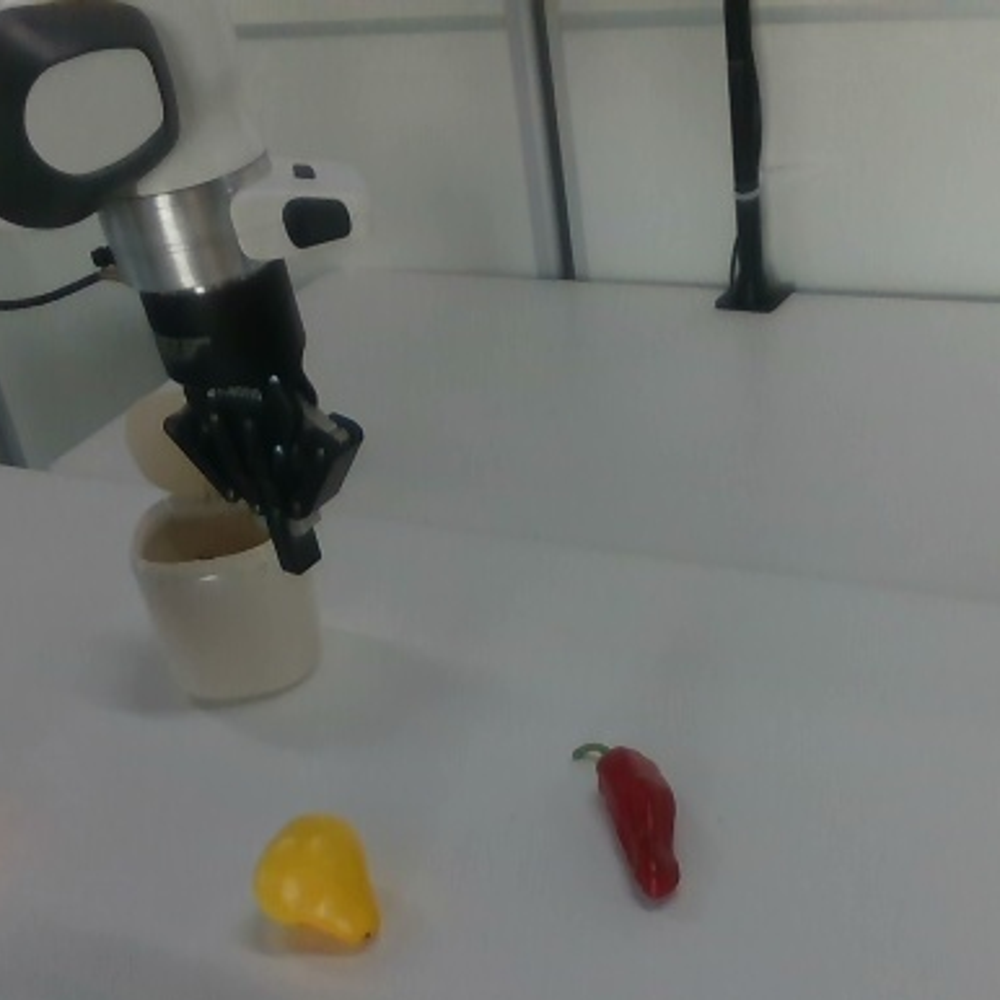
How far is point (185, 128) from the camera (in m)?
0.72
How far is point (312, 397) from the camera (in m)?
0.81
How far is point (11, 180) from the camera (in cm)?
64.9
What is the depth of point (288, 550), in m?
0.87
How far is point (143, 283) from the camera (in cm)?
76.2
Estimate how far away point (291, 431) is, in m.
0.82
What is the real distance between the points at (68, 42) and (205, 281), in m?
0.14
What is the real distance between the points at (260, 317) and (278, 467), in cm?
9.2
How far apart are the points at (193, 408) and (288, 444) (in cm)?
6.5
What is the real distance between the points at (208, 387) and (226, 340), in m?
0.03
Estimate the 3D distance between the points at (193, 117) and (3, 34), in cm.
10.3
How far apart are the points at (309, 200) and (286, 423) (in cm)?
11.6
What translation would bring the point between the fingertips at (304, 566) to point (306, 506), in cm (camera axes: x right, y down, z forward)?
0.9, -3.0, -5.1
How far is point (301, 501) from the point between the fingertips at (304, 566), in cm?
6.2
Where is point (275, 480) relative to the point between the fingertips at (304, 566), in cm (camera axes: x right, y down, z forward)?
-0.8, -4.4, -5.2
